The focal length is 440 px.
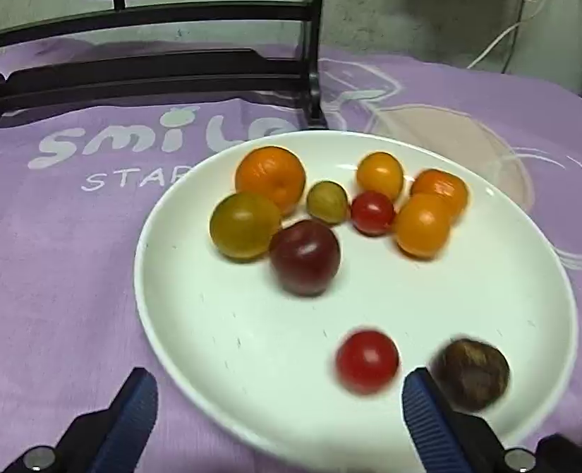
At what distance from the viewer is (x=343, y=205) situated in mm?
282

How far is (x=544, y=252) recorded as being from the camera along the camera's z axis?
25.3 centimetres

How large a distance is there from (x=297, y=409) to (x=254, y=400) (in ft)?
0.068

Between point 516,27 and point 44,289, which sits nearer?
point 44,289

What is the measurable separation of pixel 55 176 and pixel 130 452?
0.923ft

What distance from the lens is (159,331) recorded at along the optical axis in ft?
0.619

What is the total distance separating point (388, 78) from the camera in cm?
46.7

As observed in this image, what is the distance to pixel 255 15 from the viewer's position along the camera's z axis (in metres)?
0.344

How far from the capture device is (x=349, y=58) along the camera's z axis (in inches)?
19.57

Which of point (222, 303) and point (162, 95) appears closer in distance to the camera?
point (222, 303)

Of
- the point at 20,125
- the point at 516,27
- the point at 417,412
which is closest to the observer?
the point at 417,412

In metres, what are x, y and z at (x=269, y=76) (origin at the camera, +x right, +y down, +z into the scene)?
(-0.019, -0.148, 0.384)

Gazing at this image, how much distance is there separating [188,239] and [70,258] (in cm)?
7.9

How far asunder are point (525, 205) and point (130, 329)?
1.030ft

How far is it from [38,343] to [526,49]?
124.6 cm

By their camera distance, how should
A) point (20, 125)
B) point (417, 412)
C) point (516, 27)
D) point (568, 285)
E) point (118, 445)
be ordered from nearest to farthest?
point (118, 445) → point (417, 412) → point (568, 285) → point (20, 125) → point (516, 27)

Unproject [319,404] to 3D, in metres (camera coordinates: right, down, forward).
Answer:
(0.014, 0.080, 0.196)

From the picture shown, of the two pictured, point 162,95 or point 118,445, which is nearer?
point 118,445

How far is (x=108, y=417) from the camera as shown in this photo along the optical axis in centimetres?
8.5

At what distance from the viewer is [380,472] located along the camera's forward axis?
146mm

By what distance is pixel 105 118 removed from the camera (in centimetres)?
37.3

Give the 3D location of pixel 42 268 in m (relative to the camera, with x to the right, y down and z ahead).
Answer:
(-0.157, 0.019, 0.242)
